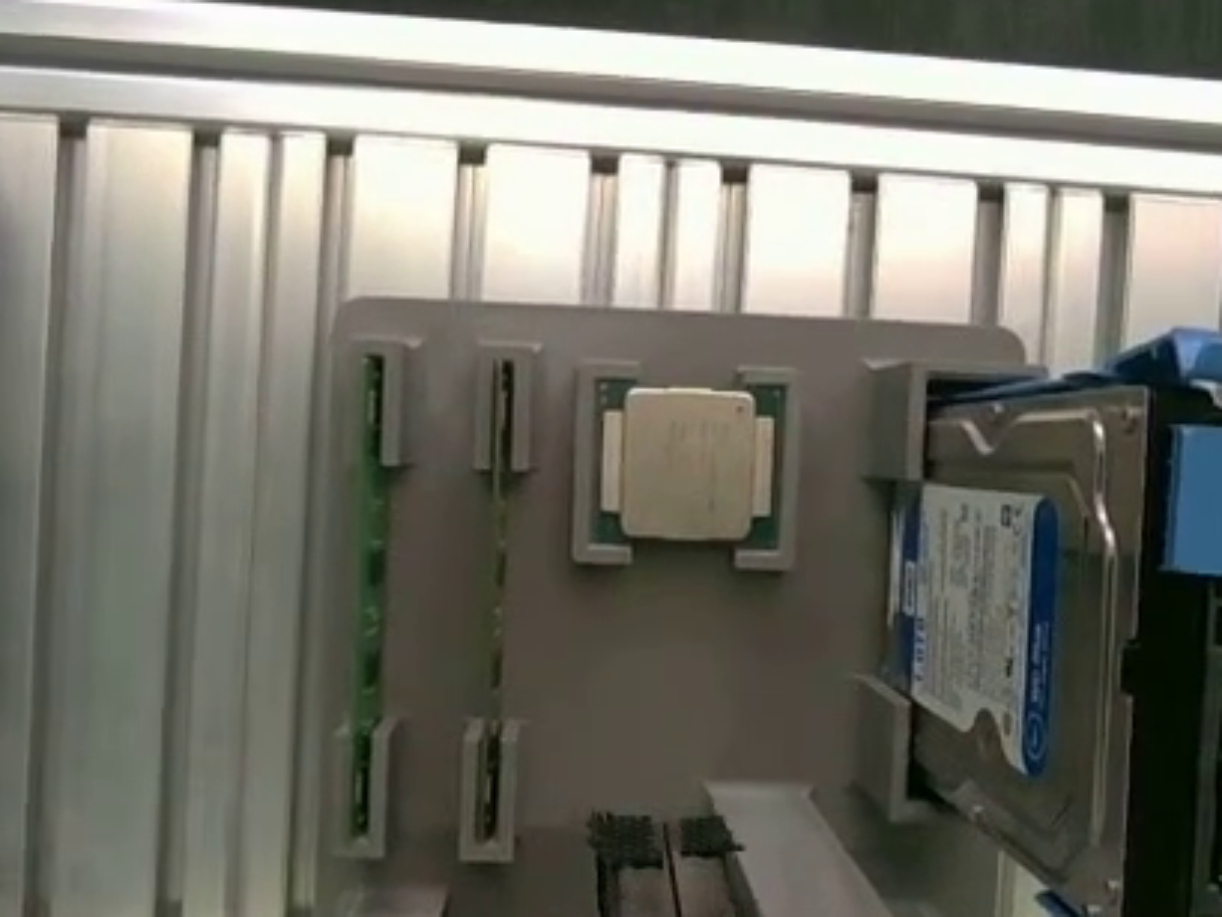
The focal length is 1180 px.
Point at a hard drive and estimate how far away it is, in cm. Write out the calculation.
Location: (1089, 530)
Endpoints: (1045, 886), (1101, 384)
Apparent size = √((1101 - 1045)² + (886 - 384)²) = 505 px
Physical size ≈ 10.2 cm
Distance from the camera = focal length · physical size / apparent size = 1180 · 10.2 / 505 = 23.8 cm
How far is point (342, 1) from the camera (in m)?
1.185
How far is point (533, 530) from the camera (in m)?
0.350
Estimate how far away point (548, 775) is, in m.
0.352
